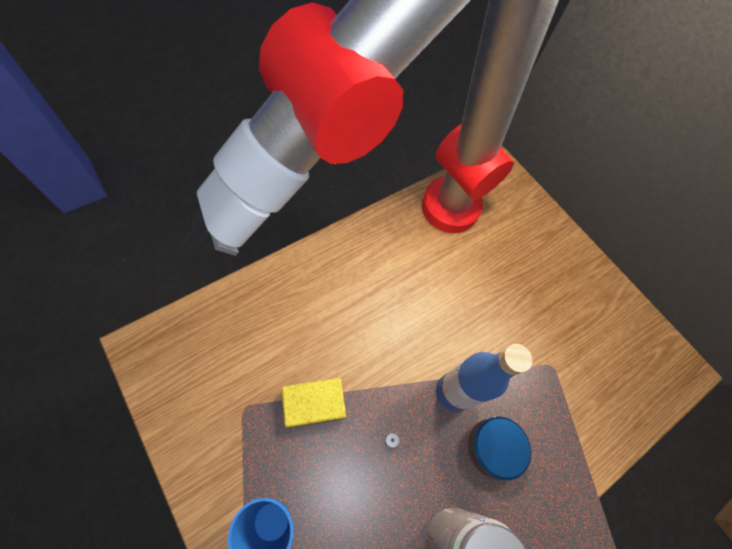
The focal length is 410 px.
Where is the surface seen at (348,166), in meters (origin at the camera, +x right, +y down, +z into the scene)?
(-0.072, -0.433, 1.632)

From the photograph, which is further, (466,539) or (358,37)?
(466,539)

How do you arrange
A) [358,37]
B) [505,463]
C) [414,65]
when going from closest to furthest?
1. [358,37]
2. [505,463]
3. [414,65]

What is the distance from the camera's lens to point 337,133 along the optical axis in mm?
322

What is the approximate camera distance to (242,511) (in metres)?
0.454

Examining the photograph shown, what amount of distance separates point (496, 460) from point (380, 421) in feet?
0.565

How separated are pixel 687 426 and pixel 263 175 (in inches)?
63.40

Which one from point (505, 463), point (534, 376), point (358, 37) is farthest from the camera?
point (534, 376)

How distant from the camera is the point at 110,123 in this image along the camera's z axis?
160.4 centimetres

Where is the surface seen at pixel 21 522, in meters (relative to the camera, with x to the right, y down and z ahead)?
(-0.885, 0.638, 1.042)

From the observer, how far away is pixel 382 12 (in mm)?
295

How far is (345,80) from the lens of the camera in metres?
0.292

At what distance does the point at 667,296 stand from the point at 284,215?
3.871 feet

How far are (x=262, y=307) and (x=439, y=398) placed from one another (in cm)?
31.8

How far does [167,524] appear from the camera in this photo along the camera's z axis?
42.18 inches

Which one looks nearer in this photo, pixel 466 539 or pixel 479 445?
pixel 466 539

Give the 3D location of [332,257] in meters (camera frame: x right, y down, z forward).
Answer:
(-0.059, -0.030, 0.720)

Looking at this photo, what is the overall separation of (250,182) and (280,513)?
44.7 cm

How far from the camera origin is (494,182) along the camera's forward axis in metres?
0.663

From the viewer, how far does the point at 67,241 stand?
137.8cm

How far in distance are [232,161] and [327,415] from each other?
0.385 metres

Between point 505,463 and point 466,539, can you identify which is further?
point 505,463

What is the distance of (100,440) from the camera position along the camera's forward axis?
1.138 meters
